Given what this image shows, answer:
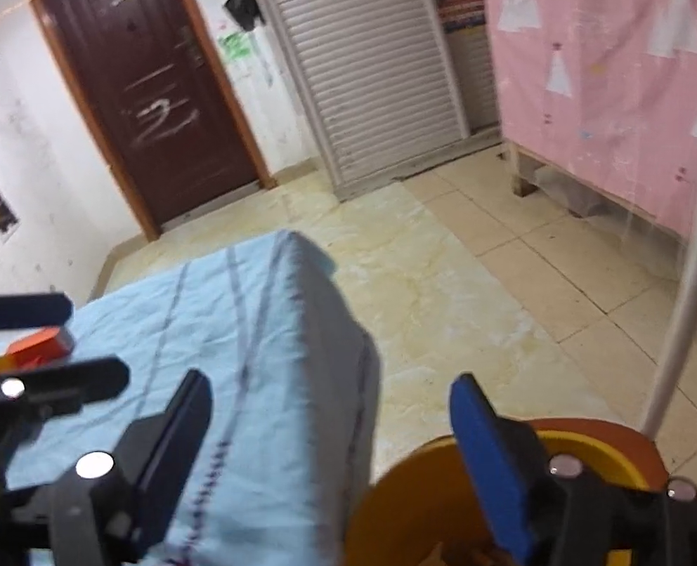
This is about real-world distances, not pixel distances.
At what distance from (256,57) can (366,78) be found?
0.78 meters

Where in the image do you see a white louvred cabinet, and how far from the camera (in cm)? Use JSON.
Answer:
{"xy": [344, 10], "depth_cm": 165.1}

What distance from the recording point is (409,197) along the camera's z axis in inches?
77.67

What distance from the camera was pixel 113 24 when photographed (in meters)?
1.91

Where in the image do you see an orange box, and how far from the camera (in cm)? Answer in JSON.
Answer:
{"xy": [38, 350], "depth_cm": 34.2}

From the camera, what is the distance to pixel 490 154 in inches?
81.94

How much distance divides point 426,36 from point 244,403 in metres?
2.04

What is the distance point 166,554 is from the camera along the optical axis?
0.17 m

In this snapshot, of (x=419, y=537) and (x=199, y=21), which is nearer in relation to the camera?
(x=419, y=537)

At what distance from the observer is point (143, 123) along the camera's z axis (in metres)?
2.26

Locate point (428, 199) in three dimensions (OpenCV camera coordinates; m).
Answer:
(0.364, -0.374, 1.904)

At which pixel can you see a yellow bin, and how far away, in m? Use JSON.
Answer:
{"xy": [393, 536], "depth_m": 0.318}

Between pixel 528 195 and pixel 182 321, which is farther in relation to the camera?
pixel 528 195

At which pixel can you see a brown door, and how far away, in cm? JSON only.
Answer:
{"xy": [140, 66], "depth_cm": 209.2}

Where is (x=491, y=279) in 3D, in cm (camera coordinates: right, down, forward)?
(47.4, -1.2, 138.2)

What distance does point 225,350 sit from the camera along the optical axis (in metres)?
0.28

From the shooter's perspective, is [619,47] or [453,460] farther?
[619,47]

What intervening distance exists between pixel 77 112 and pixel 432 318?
7.489 feet

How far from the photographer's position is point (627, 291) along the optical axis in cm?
113.2

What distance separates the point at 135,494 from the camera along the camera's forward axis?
64 millimetres

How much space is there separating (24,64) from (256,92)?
4.851 feet
